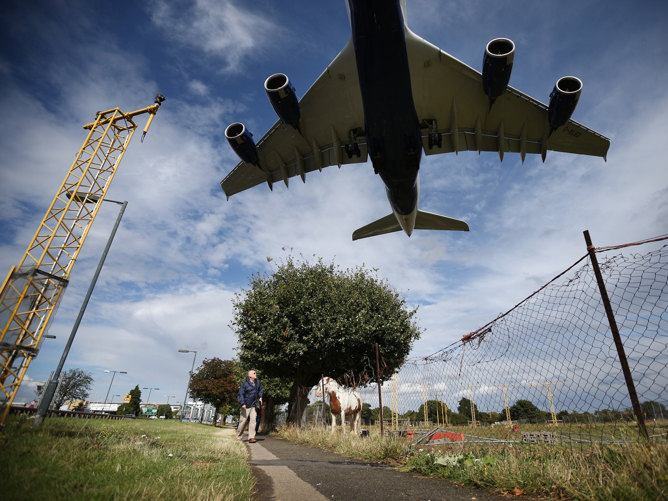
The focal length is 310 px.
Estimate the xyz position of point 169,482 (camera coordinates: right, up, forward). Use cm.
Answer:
(-154, -216, 288)

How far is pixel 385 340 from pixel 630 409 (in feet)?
43.0

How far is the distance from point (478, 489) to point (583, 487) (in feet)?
3.92

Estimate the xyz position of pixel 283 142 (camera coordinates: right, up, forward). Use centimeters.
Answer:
(-180, 387, 1107)

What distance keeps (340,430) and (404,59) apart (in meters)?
11.3

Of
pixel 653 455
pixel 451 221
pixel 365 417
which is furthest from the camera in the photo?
pixel 365 417

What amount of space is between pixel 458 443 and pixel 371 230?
856 cm

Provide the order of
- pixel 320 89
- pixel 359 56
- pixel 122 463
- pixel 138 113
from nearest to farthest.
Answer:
pixel 122 463 → pixel 359 56 → pixel 320 89 → pixel 138 113

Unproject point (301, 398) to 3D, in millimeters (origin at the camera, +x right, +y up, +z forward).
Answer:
(-1731, -7967, 16656)

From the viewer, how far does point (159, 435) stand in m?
7.63

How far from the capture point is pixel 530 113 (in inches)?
373

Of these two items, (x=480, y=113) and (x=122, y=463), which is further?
(x=480, y=113)

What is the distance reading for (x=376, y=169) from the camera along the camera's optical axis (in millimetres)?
8789

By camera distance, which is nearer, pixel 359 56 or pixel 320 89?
pixel 359 56

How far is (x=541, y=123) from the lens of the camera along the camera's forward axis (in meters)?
9.52

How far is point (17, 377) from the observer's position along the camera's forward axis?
6.34 meters

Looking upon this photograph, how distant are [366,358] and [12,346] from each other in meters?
14.3

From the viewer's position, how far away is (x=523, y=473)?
3.31 meters

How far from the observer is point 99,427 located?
718cm

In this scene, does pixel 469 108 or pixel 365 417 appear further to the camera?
pixel 365 417

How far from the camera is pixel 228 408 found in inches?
2184

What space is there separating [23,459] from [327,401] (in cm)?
989

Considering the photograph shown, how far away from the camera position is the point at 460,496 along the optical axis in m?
3.34
